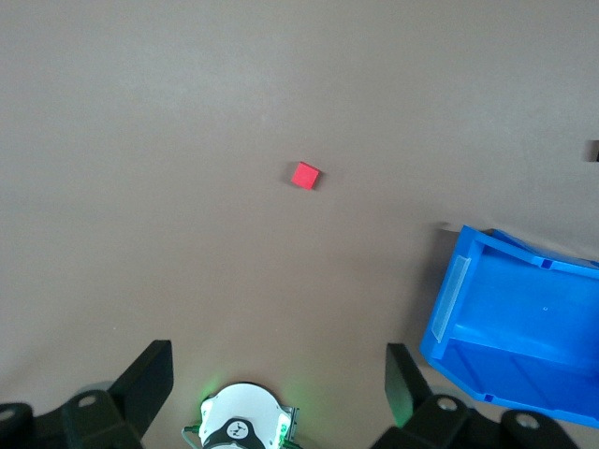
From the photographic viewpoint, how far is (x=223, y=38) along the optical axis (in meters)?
0.591

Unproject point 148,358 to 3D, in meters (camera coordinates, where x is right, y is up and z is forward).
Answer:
(-0.056, -0.047, 0.131)

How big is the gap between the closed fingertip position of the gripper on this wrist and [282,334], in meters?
0.567

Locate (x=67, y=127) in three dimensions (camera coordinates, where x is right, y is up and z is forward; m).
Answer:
(-0.420, 0.181, 0.643)

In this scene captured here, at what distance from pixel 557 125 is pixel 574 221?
16.7cm

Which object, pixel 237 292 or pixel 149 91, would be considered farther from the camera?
pixel 237 292

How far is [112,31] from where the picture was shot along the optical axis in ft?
1.966

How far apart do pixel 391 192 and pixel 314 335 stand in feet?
1.019

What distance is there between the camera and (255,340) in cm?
71.9

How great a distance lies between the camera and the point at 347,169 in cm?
62.8

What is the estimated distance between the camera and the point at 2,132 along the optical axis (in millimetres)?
653

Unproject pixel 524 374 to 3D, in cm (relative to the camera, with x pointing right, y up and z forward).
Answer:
(38.7, -25.5, 62.5)

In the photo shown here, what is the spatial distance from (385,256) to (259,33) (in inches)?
17.14

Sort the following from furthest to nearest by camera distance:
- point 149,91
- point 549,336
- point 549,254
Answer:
point 549,336 → point 149,91 → point 549,254

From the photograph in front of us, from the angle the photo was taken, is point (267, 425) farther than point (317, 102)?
Yes

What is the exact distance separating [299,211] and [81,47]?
1.517 feet

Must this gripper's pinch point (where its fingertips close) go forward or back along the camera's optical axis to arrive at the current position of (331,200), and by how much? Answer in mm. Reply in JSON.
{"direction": "forward", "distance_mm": 479}

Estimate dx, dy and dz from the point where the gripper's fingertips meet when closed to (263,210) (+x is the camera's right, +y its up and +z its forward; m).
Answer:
(-0.060, 0.096, 0.491)

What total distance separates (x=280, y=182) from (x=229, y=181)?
0.091 metres

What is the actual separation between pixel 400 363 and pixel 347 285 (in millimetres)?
552

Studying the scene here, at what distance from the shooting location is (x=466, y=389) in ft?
1.836

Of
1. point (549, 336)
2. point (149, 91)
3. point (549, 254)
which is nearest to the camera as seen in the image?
point (549, 254)

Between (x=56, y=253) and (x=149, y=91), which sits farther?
(x=56, y=253)

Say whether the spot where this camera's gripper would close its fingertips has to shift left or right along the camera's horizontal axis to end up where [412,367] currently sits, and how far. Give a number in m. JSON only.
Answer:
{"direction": "right", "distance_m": 0.049}

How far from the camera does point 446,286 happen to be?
0.628 m

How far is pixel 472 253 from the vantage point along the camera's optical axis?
22.76 inches

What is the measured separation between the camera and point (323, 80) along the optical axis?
1.957 ft
